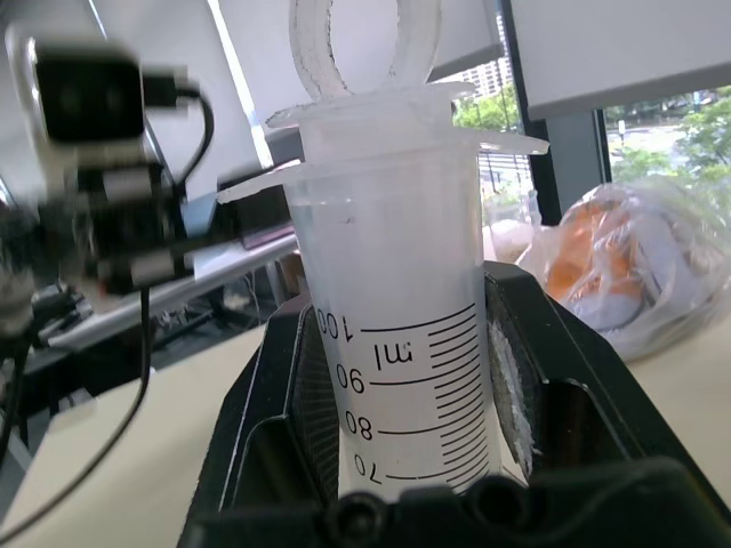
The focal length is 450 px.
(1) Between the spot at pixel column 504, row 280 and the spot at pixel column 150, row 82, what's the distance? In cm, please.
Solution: ~18.9 cm
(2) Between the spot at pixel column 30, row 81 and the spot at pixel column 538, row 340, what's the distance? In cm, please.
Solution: ~20.0 cm
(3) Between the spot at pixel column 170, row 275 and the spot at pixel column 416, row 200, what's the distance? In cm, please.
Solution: ~14.8 cm
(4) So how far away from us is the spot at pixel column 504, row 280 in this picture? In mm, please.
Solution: ~80 mm
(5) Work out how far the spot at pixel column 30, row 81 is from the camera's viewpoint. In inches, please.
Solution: ~6.6 in
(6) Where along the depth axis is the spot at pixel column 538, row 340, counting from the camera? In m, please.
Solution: ~0.065 m
